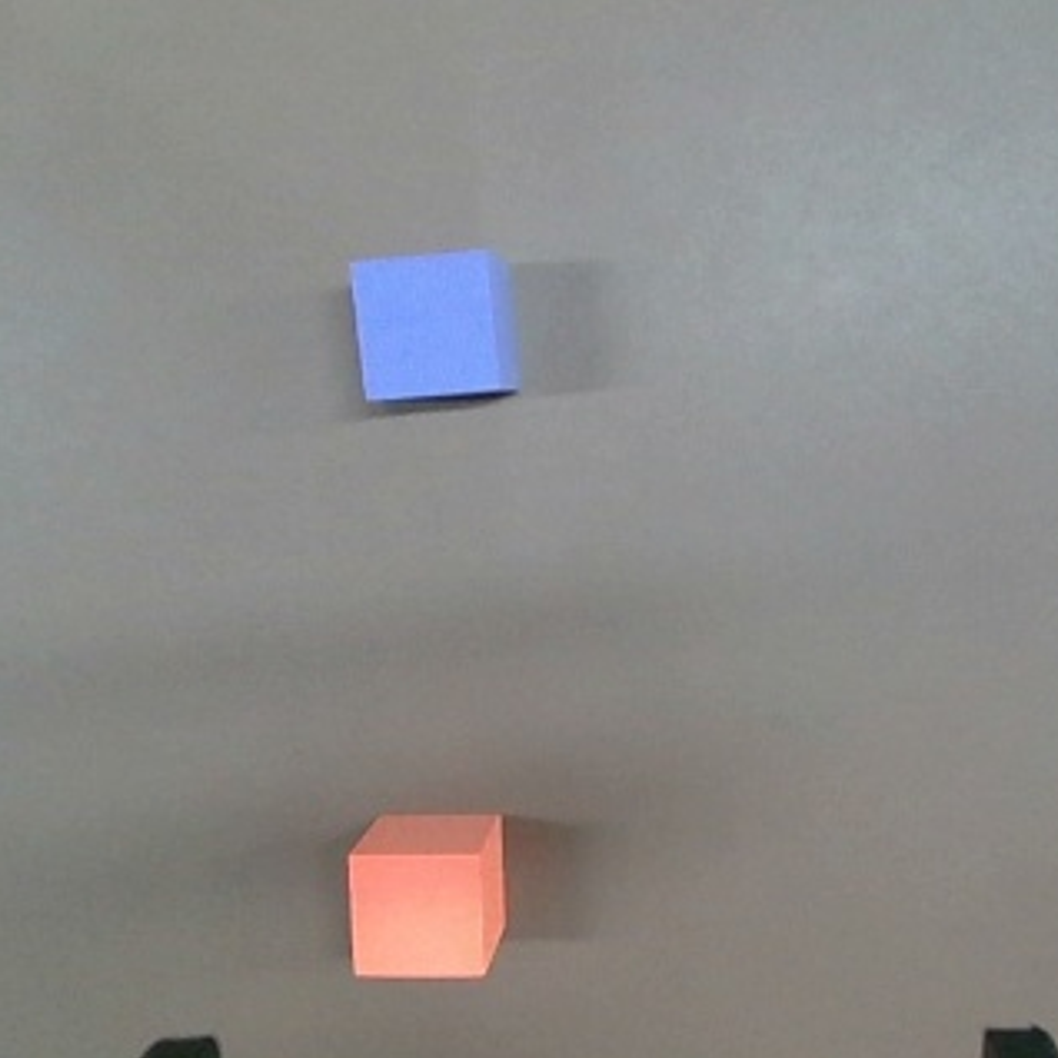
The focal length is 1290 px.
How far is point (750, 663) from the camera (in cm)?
63.5
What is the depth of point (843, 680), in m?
0.635
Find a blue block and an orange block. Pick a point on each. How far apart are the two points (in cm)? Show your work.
Blue block: at (434, 314), depth ≈ 54.9 cm
Orange block: at (427, 873), depth ≈ 58.9 cm
Offset across the image ≈ 24.8 cm
Depth offset = 58.9 − 54.9 = 4.0 cm
Distance = √(offset across the image² + depth offset²) = √(24.8² + 4.0²) = 25.1 cm
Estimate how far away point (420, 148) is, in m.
0.599
